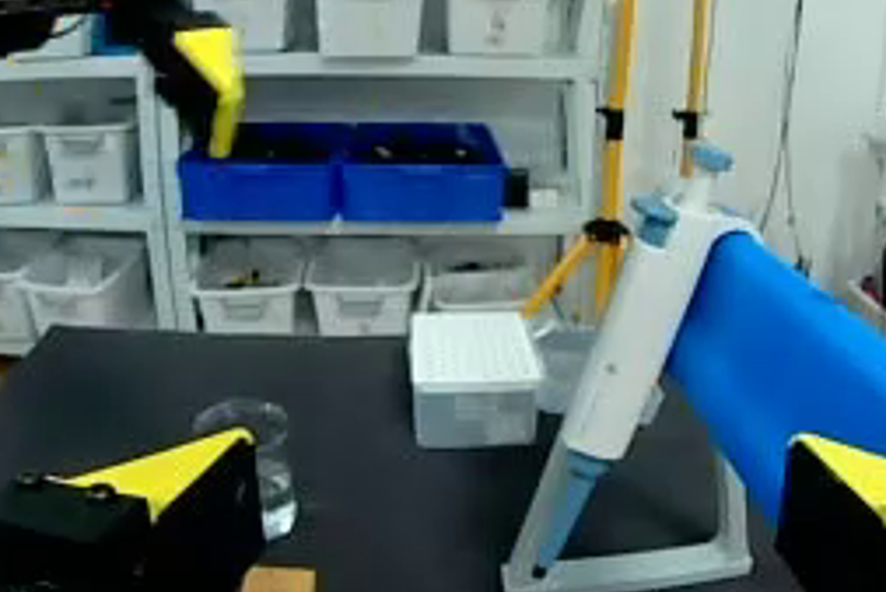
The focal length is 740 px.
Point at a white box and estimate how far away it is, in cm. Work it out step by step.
Position in the image: (481, 383)
Endpoints: (411, 380), (544, 380)
Size in pixels = 544 - 411 = 133 px
Real size ~ 10.6 cm
Depth = focal length * real size / size in pixels = 740 * 10.6 / 133 = 59.0 cm
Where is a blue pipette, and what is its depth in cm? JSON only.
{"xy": [618, 362], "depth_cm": 30.4}
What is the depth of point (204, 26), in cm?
21.0
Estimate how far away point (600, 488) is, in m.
0.536
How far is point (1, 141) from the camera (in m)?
1.699
